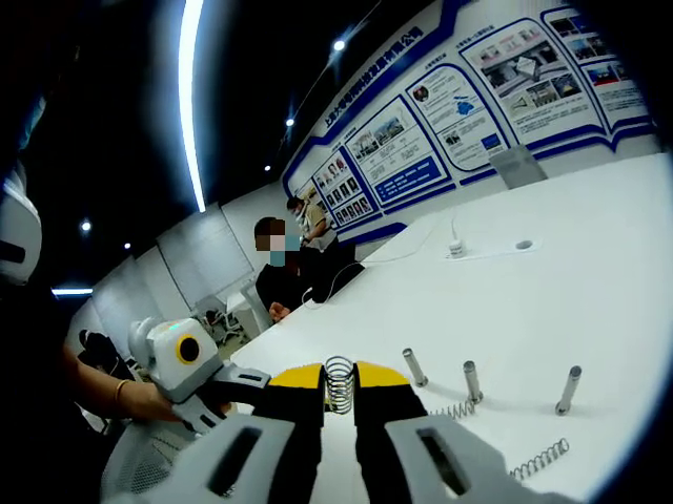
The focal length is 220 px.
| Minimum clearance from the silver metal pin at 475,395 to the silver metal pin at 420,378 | 6.7cm |
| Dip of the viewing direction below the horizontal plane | 7° |
